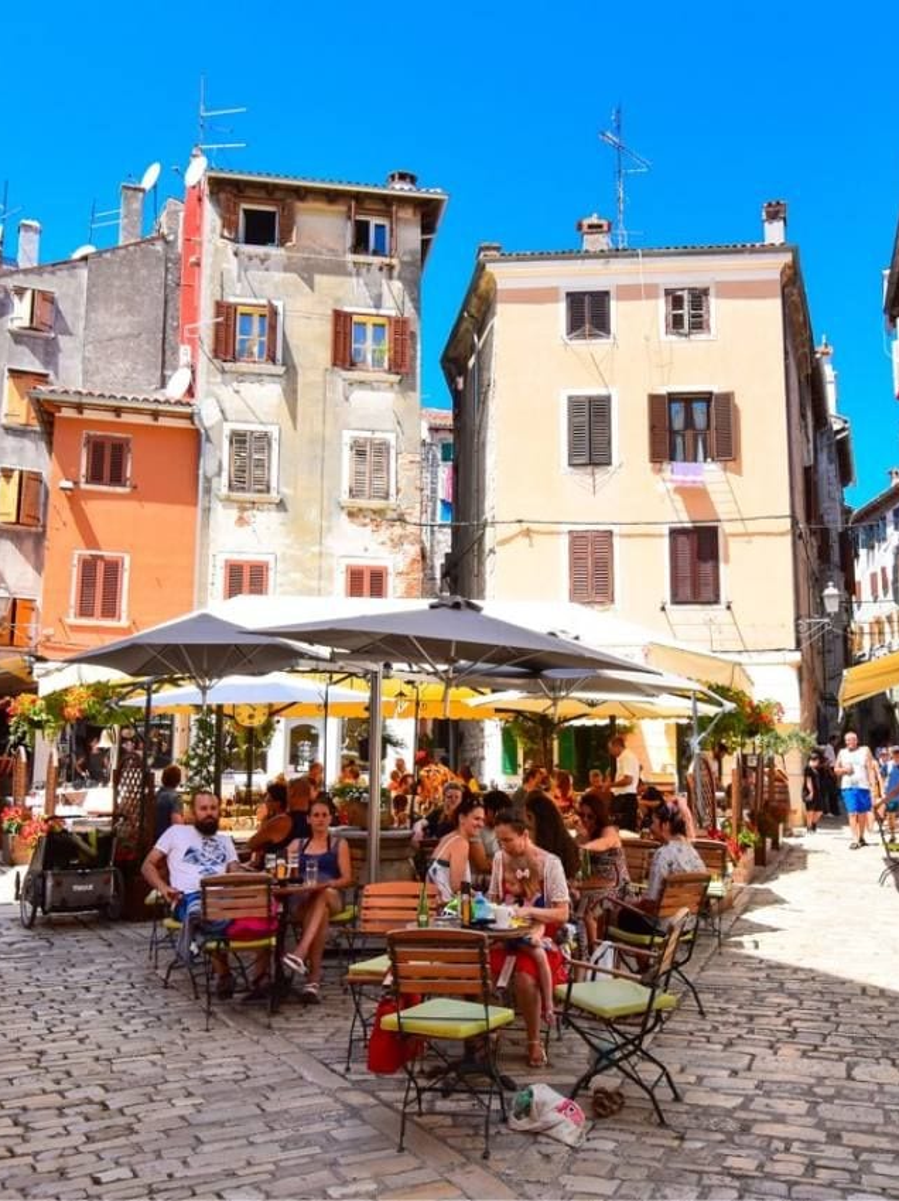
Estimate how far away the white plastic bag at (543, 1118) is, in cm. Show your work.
Edges: (511, 1102), (588, 1124)
Real size ≈ 34.6 cm
Size in pixels = √((588 − 511)² + (1124 − 1102)²) = 80 px
Focal length ≈ 1190 px
Distance = focal length × real size ÷ size in pixels = 1190 × 34.6 ÷ 80 = 514.7 cm
